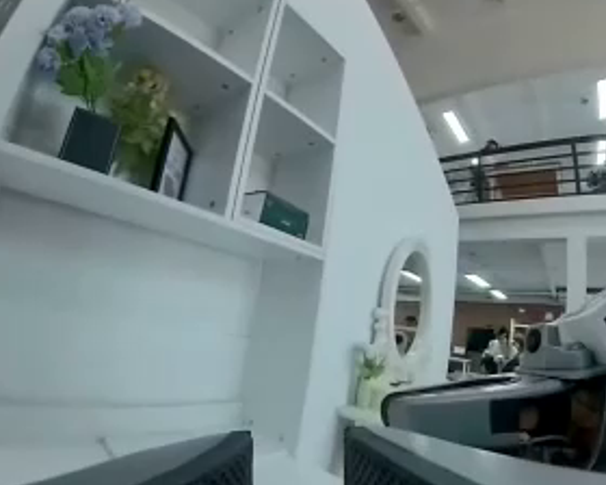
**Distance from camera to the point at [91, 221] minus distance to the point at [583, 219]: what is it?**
-2.510 m.

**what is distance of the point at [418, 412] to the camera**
0.164 m.

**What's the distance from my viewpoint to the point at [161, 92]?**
0.649 m.

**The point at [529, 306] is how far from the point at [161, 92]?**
7.147 m.

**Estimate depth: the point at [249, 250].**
0.843 m.

